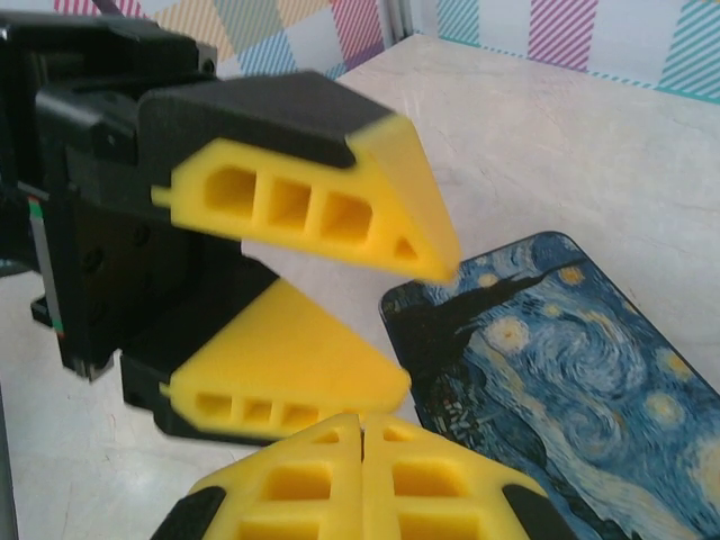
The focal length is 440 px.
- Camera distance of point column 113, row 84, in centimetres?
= 8.7
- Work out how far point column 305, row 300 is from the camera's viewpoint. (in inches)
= 5.8
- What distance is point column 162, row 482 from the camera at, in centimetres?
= 31.4
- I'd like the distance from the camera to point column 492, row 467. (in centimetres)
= 6.8
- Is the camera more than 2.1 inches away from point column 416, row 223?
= Yep
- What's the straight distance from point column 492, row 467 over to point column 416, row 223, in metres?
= 0.045
